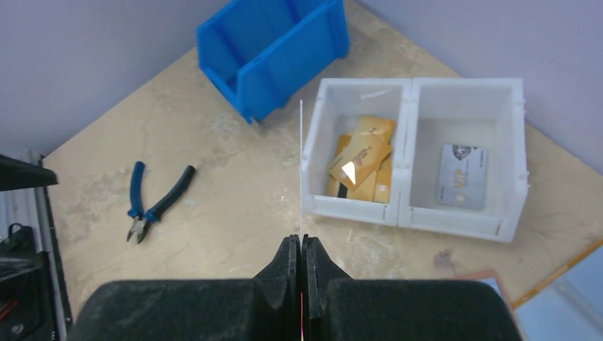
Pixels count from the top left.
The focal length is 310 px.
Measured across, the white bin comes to twenty-four centimetres.
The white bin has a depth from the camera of thirty-six centimetres.
